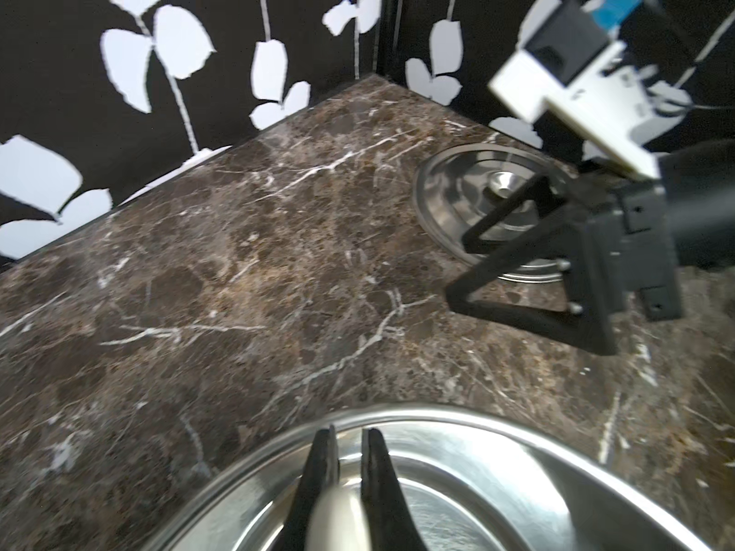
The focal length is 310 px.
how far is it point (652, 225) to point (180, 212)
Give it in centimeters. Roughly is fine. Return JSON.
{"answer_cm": 47}
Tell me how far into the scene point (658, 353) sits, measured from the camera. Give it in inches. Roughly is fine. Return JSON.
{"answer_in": 14}
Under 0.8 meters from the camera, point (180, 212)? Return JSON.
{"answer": true}
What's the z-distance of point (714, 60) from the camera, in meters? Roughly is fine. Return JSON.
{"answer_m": 0.43}
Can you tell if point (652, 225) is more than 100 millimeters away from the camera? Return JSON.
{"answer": true}
